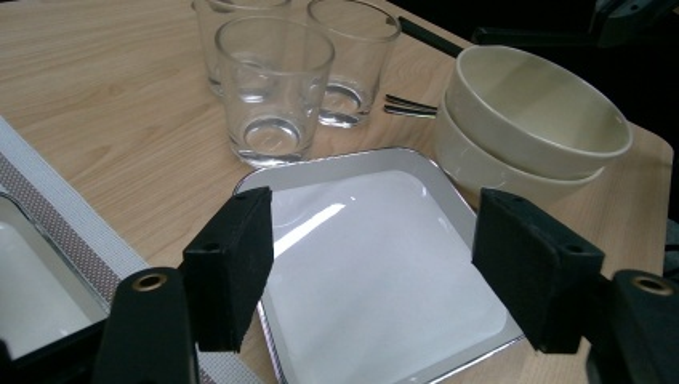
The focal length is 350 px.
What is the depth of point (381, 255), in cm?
22.1
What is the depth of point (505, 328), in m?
0.198
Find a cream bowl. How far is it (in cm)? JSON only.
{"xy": [538, 117], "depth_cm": 28.1}
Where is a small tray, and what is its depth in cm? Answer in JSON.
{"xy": [383, 311], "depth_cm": 19.6}
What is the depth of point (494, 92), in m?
0.284
